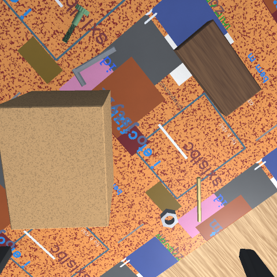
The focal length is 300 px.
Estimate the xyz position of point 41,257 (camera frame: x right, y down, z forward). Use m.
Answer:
(-0.104, 0.126, 0.324)

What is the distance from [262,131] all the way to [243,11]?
11.3cm

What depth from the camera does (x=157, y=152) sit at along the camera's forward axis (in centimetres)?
29.5

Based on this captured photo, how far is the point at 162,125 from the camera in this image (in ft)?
0.944

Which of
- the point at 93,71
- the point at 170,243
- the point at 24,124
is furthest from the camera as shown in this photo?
the point at 170,243

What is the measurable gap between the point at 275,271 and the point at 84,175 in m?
1.126

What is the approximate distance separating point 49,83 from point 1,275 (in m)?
0.217

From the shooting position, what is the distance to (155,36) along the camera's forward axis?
26.5 cm

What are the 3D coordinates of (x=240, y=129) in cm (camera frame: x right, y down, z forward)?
(9.9, -0.9, 29.1)

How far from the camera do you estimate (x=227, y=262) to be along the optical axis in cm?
107.2

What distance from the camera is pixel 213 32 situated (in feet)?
0.808

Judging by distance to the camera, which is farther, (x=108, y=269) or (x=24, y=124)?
(x=108, y=269)

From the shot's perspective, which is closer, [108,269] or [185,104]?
[185,104]

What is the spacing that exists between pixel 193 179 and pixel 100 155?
13.1cm

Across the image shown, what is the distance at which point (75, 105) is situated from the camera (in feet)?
0.654

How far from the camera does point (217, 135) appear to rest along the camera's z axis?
11.51 inches

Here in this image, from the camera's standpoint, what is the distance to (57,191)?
0.213 meters
